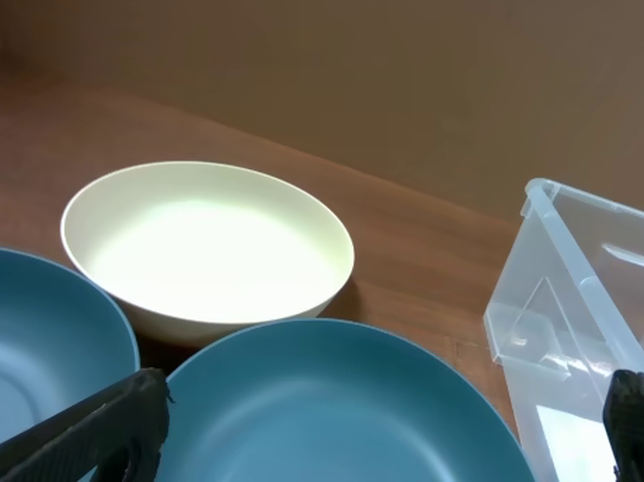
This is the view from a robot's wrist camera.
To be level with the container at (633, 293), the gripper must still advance 30.4 cm.
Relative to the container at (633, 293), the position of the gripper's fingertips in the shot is lower.
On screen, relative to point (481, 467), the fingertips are higher.
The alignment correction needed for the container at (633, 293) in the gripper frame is 24.1 cm to the right and 18.0 cm down.
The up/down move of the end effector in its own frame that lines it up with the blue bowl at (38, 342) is 9.8 cm down.
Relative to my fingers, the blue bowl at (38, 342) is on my left.
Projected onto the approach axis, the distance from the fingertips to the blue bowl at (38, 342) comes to 13.1 cm.
